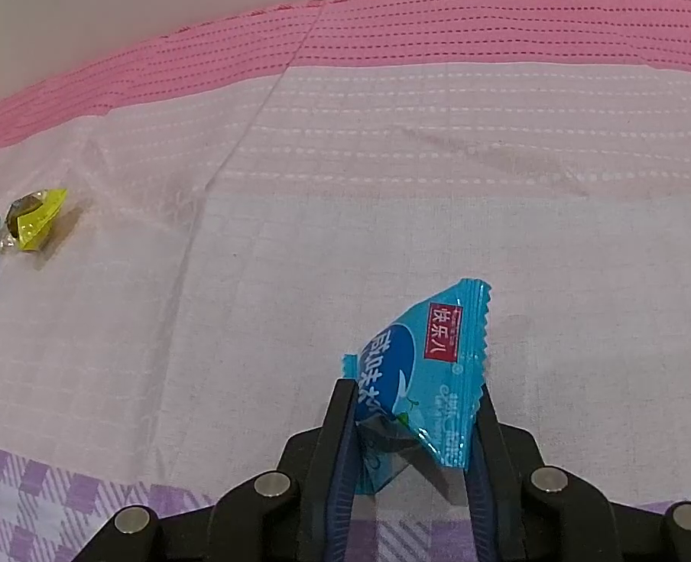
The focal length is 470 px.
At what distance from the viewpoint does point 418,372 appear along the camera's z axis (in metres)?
0.09

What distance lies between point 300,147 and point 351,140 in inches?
0.96

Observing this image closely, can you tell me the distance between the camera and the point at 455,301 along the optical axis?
0.328 ft

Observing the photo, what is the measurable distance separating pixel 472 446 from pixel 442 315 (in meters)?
0.03

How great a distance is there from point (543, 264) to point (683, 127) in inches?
5.18

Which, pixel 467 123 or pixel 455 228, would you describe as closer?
pixel 455 228

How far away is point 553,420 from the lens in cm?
11.4

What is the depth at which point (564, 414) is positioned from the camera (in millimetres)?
115

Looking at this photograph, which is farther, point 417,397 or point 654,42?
point 654,42

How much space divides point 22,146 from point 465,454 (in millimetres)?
419

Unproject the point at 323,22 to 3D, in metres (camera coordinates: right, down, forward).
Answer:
(-0.023, -0.200, 0.328)

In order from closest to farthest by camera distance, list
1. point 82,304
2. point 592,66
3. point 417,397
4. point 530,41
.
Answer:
point 417,397
point 82,304
point 592,66
point 530,41

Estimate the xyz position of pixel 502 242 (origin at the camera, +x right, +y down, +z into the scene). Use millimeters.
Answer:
(55, -14, 158)

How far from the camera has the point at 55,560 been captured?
111 millimetres

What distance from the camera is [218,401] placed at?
134 millimetres

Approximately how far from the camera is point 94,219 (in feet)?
0.72

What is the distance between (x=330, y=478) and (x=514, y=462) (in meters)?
0.03

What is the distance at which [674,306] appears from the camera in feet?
0.41

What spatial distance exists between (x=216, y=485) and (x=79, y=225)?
17.0 cm

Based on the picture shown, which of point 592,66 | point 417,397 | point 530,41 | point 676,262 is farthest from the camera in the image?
point 530,41

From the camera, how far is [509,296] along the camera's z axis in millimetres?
143

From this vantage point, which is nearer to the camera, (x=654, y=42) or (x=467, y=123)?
(x=467, y=123)

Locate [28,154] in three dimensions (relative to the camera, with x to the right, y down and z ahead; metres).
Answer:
(-0.262, -0.099, 0.309)
